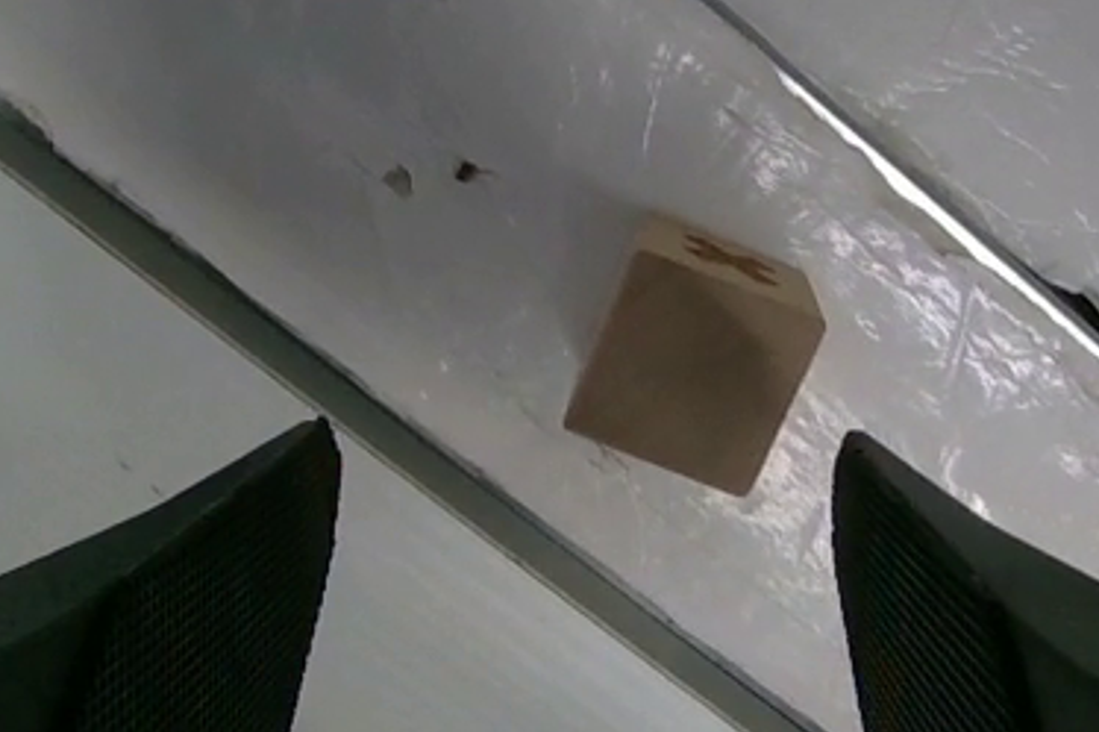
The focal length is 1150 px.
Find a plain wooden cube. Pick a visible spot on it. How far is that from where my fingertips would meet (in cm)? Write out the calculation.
Where the fingertips would meet: at (578, 453), depth ~ 14.9 cm
Plain wooden cube: at (697, 368), depth ~ 16.8 cm
Ahead = object depth - fingertip depth = 16.8 - 14.9 = 1.9 cm
Right of the fingertips ~ 1.7 cm
Down from the fingertips ~ -1.0 cm
Total distance = sqrt(ahead**2 + right**2 + down**2) = sqrt(1.9**2 + 1.7**2 + (-1.0)**2) = 2.7 cm
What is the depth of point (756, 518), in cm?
21.2
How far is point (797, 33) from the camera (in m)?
0.20
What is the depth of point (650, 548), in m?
0.21
